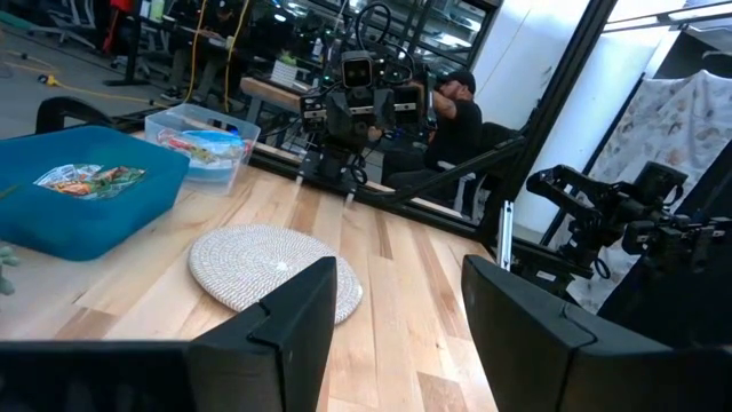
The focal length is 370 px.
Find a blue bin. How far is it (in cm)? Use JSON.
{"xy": [62, 224], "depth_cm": 30.8}
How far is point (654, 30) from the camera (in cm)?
293.5
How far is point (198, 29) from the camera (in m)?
2.645
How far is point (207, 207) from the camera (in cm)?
51.0
